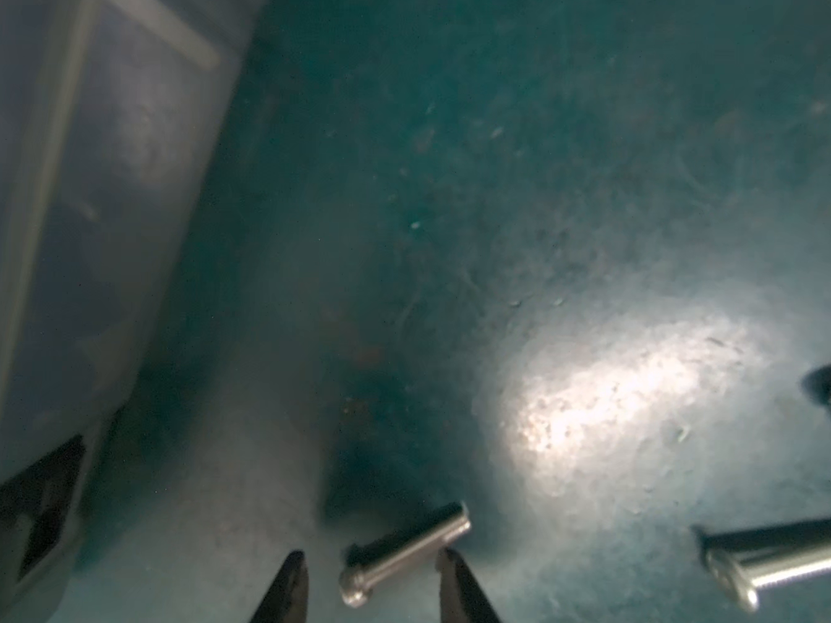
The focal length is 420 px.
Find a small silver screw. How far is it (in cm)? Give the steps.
Position in the image: (400, 554)
Edges: (342, 595), (465, 509)
Size in pixels = √((465 - 342)² + (595 - 509)²) = 150 px
Actual size ≈ 3.9 cm
Distance from the camera = focal length × actual size / size in pixels = 420 × 3.9 / 150 = 10.9 cm
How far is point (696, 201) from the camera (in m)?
0.08
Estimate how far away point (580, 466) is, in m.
0.09
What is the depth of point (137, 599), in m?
0.12
